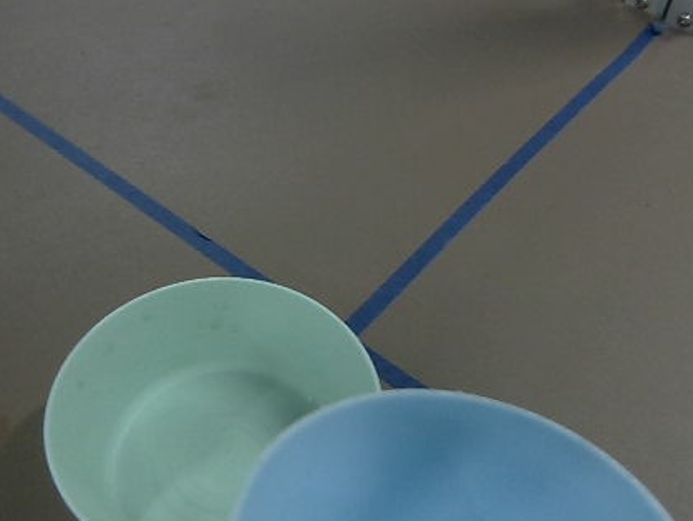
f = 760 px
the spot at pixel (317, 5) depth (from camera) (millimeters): 550
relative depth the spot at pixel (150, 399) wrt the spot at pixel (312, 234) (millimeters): -76
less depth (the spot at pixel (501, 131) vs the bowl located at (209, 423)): bowl located at (209, 423)
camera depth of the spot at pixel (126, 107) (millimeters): 461
